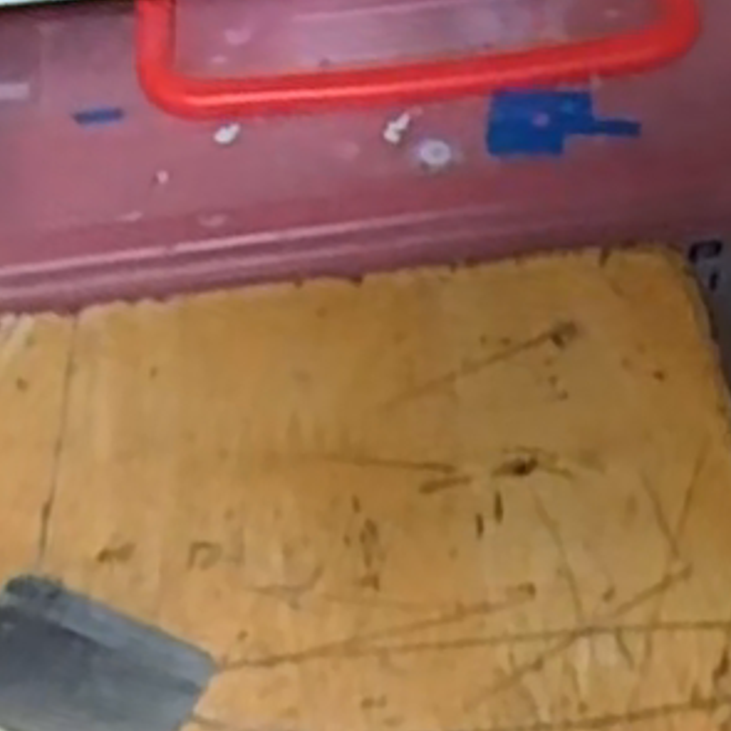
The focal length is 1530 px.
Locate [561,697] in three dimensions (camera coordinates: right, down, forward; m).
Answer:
(0.029, 0.048, 0.228)

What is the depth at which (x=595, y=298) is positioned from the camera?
26.9cm

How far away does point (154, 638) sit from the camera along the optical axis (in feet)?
0.781

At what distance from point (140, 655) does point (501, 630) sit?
54mm

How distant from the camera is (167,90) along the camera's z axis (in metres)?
0.355

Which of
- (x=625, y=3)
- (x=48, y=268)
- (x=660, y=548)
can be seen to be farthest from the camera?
(x=625, y=3)

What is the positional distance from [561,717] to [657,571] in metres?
0.028

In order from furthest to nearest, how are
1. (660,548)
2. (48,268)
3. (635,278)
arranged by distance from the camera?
(48,268)
(635,278)
(660,548)

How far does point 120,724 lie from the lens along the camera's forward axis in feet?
0.756

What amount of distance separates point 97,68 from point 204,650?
0.594ft

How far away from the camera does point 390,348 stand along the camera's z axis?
0.268 metres

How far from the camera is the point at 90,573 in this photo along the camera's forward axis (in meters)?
0.245

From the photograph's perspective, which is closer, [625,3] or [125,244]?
[125,244]

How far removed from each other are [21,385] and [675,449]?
11.2 cm

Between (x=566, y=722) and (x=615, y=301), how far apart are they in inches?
3.05

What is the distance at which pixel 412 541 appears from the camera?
0.804 feet

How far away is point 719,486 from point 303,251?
0.368 ft

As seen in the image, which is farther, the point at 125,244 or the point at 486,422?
the point at 125,244

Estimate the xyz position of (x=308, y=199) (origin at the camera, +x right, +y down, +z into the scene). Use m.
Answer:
(-0.013, -0.037, 0.340)

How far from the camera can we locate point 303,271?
1.062ft

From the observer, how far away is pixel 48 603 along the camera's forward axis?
24.1 cm

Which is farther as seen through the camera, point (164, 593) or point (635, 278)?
point (635, 278)

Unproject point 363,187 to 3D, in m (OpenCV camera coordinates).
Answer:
(-0.001, -0.040, 0.343)
